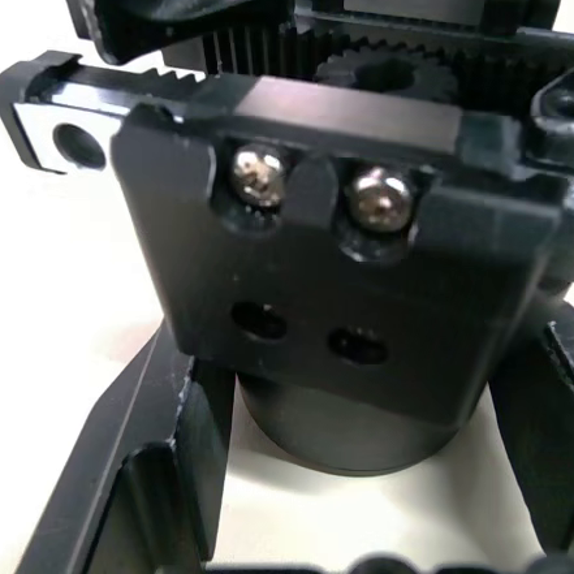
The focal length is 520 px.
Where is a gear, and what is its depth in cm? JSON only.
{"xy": [388, 72], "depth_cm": 5.8}
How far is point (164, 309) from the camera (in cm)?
5.6
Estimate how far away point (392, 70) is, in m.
0.058
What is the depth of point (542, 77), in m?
0.062
